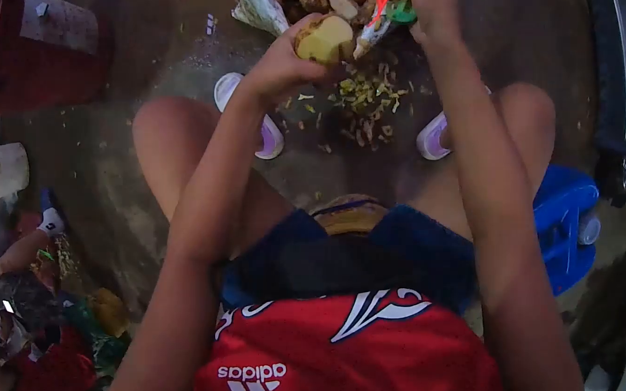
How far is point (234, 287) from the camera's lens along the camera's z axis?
0.316 meters

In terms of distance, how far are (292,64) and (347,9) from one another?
8.3 centimetres

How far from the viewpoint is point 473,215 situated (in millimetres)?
286

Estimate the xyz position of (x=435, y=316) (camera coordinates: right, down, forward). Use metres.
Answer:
(0.111, 0.111, 0.230)

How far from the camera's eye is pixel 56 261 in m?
1.013

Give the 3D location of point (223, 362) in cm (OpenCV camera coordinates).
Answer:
(-7.0, 13.4, 19.4)

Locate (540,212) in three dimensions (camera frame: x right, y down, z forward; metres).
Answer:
(0.460, 0.041, 0.449)

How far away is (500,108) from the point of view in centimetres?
27.8

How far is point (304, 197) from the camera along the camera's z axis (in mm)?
828

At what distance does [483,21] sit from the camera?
0.631 m

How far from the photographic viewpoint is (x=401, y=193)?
769 millimetres

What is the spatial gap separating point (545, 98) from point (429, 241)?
0.244 m

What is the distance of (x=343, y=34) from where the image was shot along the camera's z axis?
247mm

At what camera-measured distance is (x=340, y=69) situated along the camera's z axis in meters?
0.708
